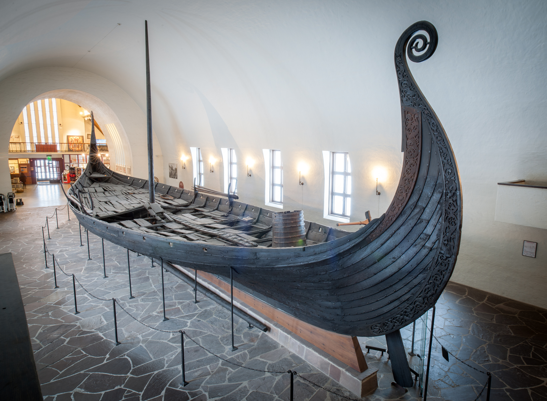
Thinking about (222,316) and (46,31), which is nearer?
(222,316)

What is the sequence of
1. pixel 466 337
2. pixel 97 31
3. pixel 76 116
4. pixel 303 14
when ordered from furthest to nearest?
1. pixel 76 116
2. pixel 97 31
3. pixel 303 14
4. pixel 466 337

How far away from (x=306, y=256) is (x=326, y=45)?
5.05 m

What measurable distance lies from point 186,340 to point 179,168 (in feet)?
39.9

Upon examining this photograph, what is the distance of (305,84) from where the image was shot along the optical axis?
7711mm

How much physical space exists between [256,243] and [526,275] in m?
4.69

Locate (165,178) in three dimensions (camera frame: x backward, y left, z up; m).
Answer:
(-16.97, 5.74, 1.18)

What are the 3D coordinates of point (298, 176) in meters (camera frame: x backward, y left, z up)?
(-9.41, -0.73, 0.70)

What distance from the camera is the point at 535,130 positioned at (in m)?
4.88

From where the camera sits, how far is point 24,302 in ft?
18.8

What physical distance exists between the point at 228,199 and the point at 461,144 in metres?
4.96

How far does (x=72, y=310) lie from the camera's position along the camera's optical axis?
541 cm

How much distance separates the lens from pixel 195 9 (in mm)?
7590

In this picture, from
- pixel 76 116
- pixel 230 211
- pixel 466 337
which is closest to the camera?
pixel 466 337

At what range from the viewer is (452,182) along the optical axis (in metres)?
2.58

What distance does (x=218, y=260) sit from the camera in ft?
14.1

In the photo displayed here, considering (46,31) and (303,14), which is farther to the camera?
(46,31)

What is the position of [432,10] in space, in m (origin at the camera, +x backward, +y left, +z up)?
(-5.01, -2.50, 2.99)

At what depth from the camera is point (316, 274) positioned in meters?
3.35

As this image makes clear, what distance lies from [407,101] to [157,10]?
26.0ft

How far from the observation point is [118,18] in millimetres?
9062

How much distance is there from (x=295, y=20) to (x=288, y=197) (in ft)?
16.1

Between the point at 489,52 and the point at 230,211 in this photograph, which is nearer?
the point at 489,52
